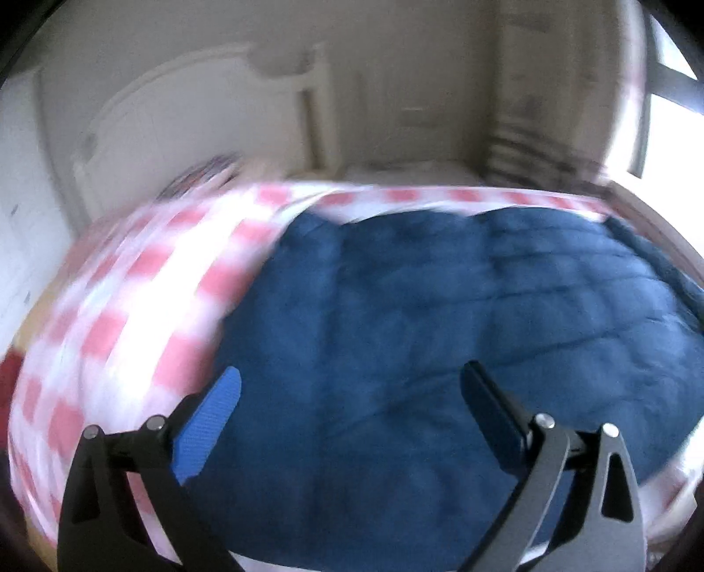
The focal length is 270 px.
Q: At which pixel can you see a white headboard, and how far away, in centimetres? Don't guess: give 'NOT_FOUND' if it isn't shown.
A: (197, 109), 83.2 centimeters
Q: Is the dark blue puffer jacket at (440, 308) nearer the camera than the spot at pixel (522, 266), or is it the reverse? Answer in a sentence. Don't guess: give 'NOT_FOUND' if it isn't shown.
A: Between the dark blue puffer jacket at (440, 308) and the spot at pixel (522, 266), the lens is nearest to the dark blue puffer jacket at (440, 308).
